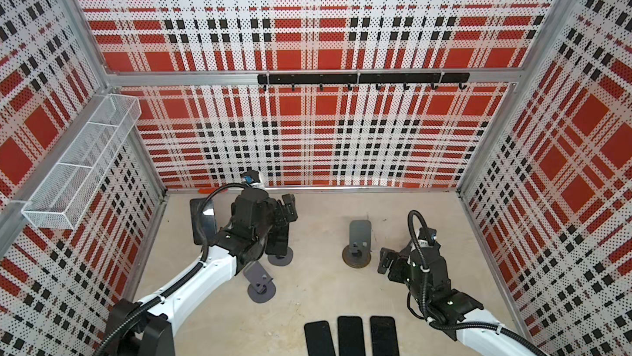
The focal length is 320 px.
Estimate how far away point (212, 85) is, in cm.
95.0
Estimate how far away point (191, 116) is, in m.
1.031
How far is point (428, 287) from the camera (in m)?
0.623
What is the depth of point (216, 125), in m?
1.065
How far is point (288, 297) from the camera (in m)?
0.955
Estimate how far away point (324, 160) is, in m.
1.196
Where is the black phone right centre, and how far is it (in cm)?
(351, 330), 87.7 cm
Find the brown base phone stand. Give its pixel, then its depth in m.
(358, 254), 1.030 m
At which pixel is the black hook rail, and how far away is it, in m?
(321, 79), 0.897 m
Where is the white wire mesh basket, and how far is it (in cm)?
(115, 116), 91.2 cm
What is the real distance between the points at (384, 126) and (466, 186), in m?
0.424
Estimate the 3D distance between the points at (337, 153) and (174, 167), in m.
0.609
